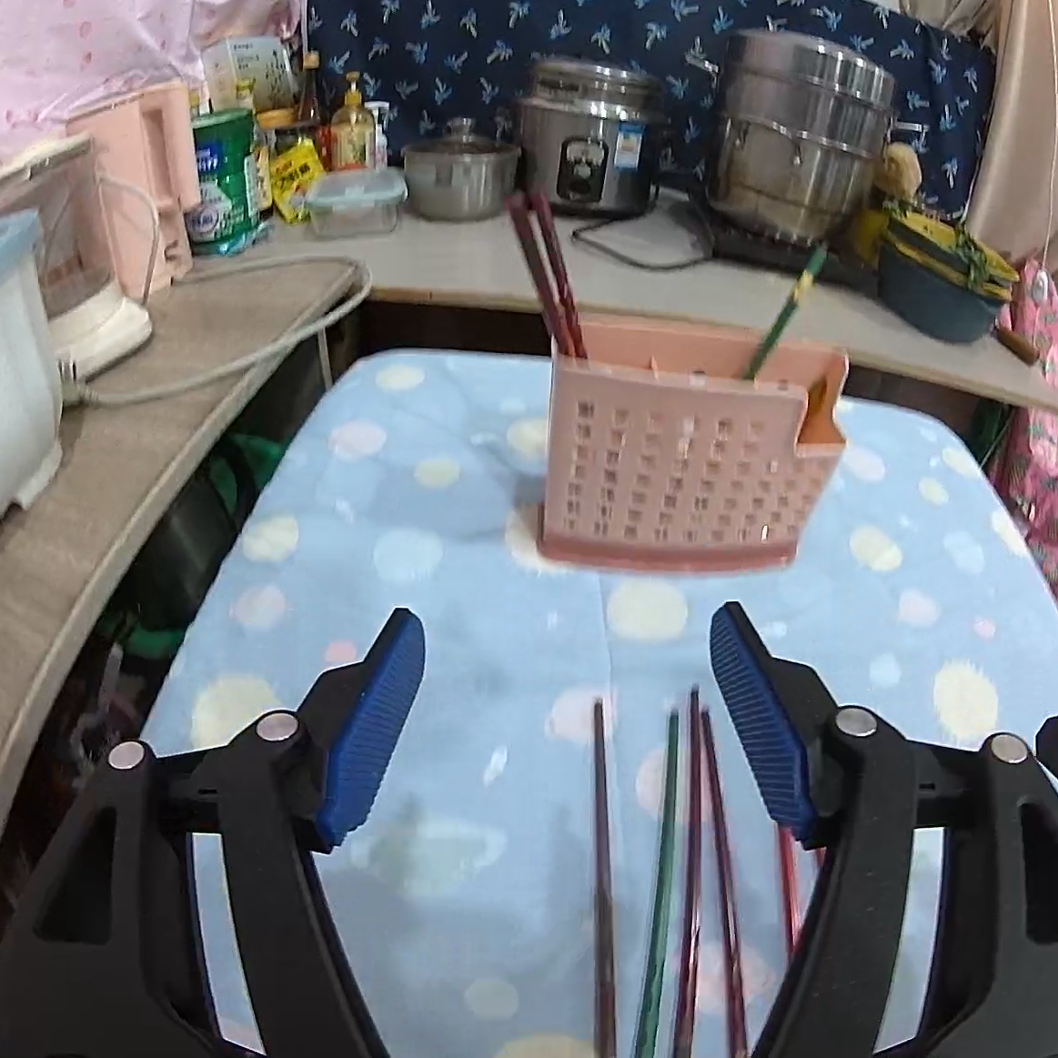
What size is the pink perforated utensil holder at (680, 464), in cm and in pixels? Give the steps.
True size ≈ 15.8 cm
Edge pixels: (687, 570), (703, 326)
Size in pixels = √((703 - 687)² + (570 - 326)²) = 245 px
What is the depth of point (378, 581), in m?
0.336
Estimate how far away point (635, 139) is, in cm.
75.4
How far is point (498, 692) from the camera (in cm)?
28.8
